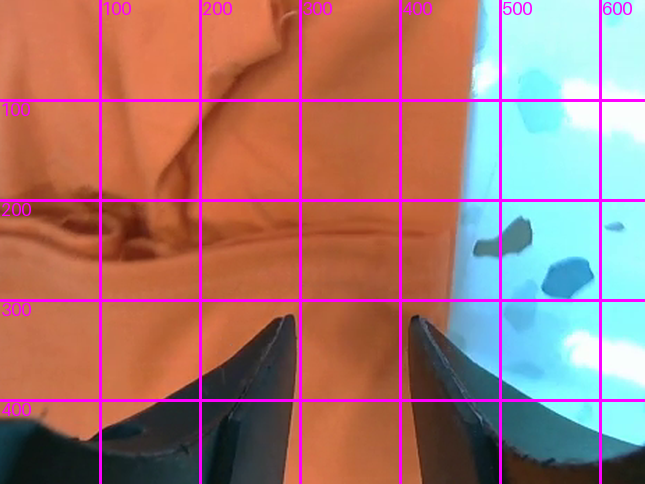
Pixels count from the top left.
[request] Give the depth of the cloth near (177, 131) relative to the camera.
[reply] 0.163 m
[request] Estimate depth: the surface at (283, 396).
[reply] 0.120 m
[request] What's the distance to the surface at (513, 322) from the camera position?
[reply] 0.172 m
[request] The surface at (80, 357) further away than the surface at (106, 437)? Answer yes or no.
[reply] yes
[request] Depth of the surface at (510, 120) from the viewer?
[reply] 0.160 m
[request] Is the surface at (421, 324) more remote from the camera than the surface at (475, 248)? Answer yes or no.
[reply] no
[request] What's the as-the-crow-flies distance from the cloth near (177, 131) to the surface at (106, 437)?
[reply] 0.107 m
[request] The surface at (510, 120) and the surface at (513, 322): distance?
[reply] 0.063 m
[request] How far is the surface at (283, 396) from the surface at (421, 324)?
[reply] 0.038 m
